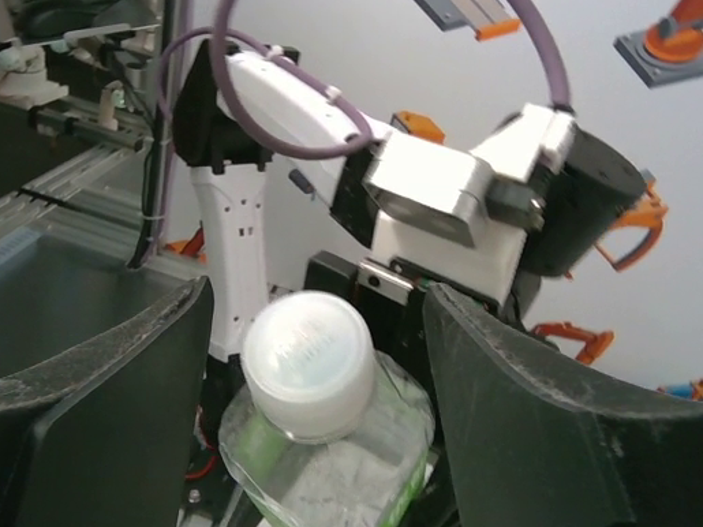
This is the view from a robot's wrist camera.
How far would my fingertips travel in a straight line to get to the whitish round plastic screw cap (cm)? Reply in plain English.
The whitish round plastic screw cap is located 2.3 centimetres from the end effector's fingertips.
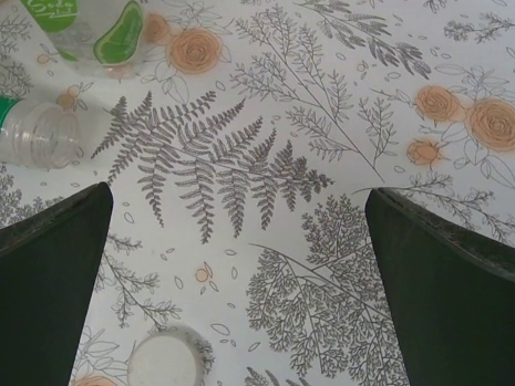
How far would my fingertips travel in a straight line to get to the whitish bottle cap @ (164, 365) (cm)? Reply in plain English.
The whitish bottle cap @ (164, 365) is located 13.5 centimetres from the end effector's fingertips.
